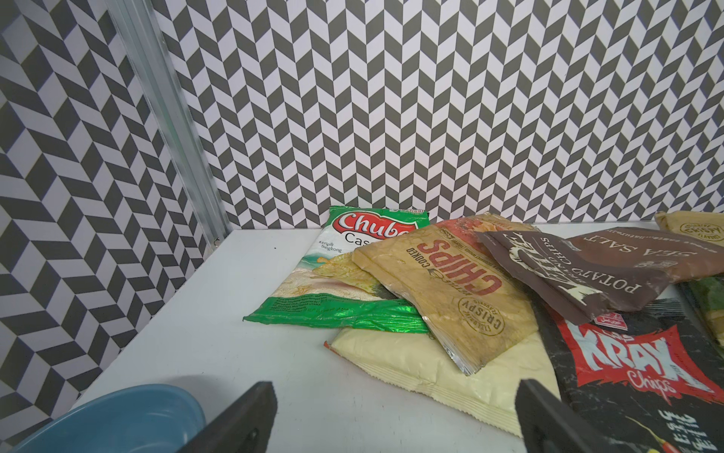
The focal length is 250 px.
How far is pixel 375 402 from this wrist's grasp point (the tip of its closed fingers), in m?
0.153

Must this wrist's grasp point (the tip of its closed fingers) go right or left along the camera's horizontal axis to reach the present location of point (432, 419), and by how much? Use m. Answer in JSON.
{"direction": "right", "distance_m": 0.047}

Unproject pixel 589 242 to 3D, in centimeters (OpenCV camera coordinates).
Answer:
(31.6, 0.9, 37.5)

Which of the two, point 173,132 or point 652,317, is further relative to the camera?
point 173,132

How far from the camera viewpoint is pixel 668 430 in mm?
183

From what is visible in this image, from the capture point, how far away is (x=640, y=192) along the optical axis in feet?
1.630

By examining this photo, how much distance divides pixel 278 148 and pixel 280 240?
15.1cm

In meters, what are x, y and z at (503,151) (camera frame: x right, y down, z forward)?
(0.229, -0.141, 0.454)

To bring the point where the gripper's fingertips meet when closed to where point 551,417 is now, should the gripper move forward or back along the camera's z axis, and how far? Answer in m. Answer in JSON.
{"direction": "back", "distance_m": 0.026}

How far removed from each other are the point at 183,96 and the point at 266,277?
0.976 ft

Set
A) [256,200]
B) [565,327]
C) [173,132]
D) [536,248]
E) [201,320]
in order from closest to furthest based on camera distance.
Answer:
1. [565,327]
2. [201,320]
3. [536,248]
4. [173,132]
5. [256,200]

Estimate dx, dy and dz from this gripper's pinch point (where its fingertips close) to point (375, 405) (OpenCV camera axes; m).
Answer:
(0.000, 0.088, 0.125)

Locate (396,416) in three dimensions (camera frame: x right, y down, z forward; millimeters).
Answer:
(17, 142, 212)

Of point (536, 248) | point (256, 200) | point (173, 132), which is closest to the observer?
point (536, 248)

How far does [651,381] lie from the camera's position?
21.2 centimetres

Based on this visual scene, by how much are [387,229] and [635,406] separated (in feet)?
1.051

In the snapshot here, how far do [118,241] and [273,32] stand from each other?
1.119 ft

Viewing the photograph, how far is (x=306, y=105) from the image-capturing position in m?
0.410

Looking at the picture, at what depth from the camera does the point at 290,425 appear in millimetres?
213

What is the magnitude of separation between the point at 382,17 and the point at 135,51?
33.7 cm

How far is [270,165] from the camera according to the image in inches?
17.97

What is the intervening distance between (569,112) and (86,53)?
674 mm

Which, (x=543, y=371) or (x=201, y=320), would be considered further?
(x=201, y=320)

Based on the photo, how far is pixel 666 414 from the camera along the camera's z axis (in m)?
0.192

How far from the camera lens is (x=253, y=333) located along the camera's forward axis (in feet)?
0.950

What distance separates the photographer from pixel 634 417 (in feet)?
0.625
